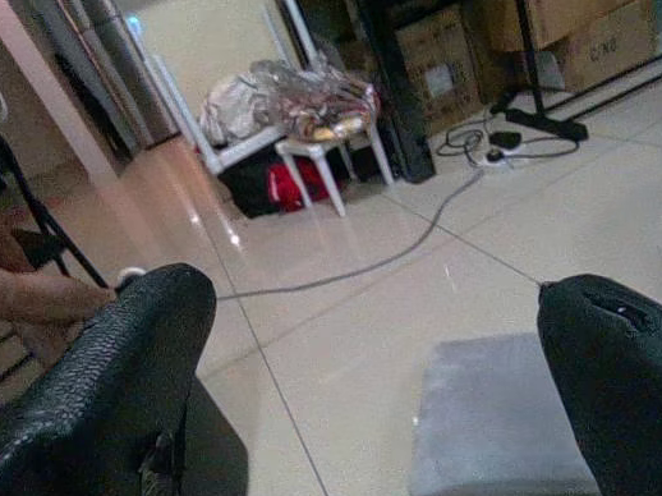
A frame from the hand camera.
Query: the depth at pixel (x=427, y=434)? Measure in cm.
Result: Roughly 74.9 cm.
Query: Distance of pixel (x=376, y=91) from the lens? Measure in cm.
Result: 157.9 cm from the camera.
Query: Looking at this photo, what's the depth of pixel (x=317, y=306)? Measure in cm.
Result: About 130.8 cm from the camera.
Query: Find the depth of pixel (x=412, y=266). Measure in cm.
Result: Its depth is about 129.8 cm.
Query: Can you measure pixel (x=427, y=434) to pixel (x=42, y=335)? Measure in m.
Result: My estimate is 0.891 m.
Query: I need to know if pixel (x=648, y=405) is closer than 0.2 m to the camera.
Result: Yes.
